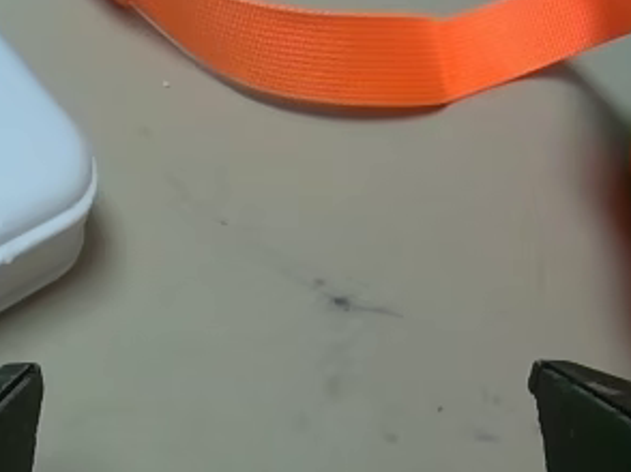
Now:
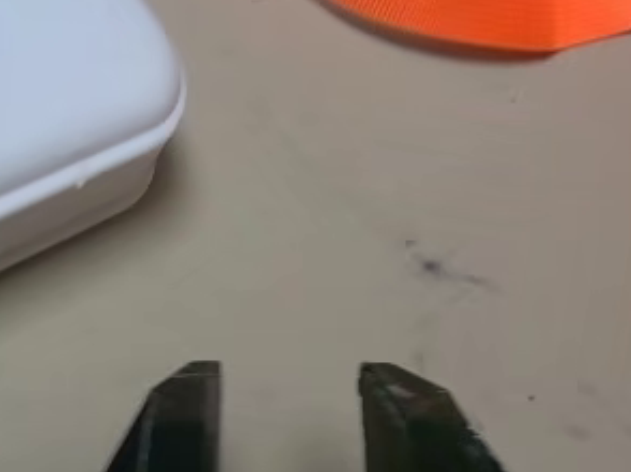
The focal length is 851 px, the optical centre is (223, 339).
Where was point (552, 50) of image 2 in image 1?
[444, 103]
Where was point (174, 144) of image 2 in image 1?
[99, 218]
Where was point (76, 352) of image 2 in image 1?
hidden
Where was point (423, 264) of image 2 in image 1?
[332, 300]
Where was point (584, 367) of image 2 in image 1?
[488, 379]
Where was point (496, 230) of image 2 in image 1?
[399, 265]
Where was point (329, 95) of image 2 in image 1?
[238, 162]
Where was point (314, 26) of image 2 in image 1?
[222, 104]
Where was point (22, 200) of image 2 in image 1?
out of view
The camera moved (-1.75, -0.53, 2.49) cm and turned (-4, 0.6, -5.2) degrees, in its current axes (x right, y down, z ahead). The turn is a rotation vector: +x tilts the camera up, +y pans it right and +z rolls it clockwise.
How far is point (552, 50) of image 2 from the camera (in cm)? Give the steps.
Same point in image 1: (444, 103)
Lens distortion: small
Corrected for the turn = (444, 103) rotated by (4, -0.6, 5.2) degrees = (463, 60)
Shift in x = 463 − 552 = -89 px
Pixels from centre = 463 − 223 = 240 px
Depth = (focal length × move right − pixels from centre × move ahead) / shift = (851 × (-1.75) − 240 × 2.49) / (-89) = (-1489.25 − 597.6) / (-89) = -2086.85 / (-89) = 23.4 cm
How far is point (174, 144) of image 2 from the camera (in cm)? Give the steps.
Same point in image 1: (99, 218)
Lens distortion: small
Corrected for the turn = (99, 218) rotated by (4, -0.6, 5.2) degrees = (103, 145)
Shift in x = 103 − 174 = -71 px
Pixels from centre = 103 − 223 = -120 px
Depth = (focal length × move right − pixels from centre × move ahead) / shift = (851 × (-1.75) − (-120) × 2.49) / (-71) = (-1489.25 − (-298.8)) / (-71) = -1190.45 / (-71) = 16.8 cm
